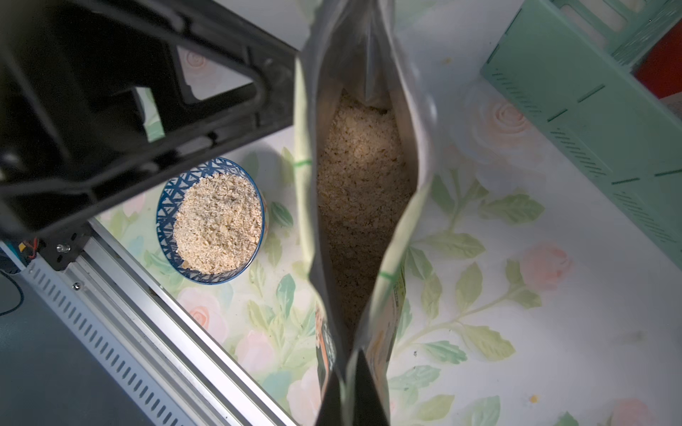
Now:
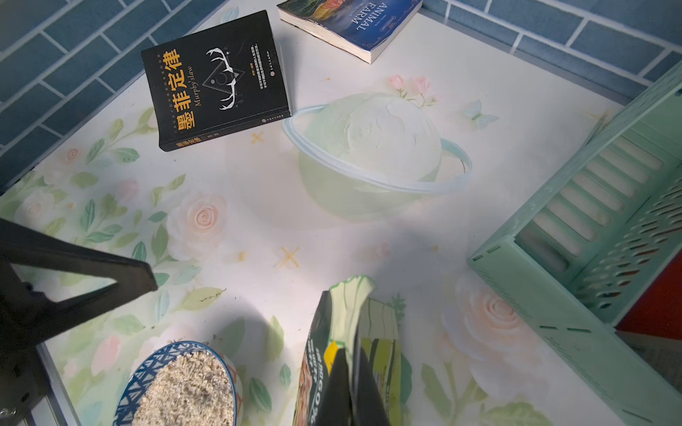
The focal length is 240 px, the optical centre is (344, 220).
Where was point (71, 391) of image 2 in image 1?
[112, 230]
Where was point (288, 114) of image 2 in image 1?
out of view
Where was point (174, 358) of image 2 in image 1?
[197, 180]
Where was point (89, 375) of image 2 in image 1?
[124, 216]
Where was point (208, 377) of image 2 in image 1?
[232, 188]
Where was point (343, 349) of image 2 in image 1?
moved
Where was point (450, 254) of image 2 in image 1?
[462, 66]
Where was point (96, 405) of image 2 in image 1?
[139, 238]
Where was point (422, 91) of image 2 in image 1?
out of view
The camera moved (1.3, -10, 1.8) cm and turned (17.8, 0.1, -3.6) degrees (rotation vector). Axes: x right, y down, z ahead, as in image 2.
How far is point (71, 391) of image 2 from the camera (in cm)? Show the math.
Match in image 1: (112, 230)
Lens distortion: small, but non-square pixels can throw off triangulation
Depth by eye ≈ 28.5 cm
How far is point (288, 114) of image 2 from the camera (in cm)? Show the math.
Match in image 1: out of view, so can't triangulate
Depth by eye ≈ 37.5 cm
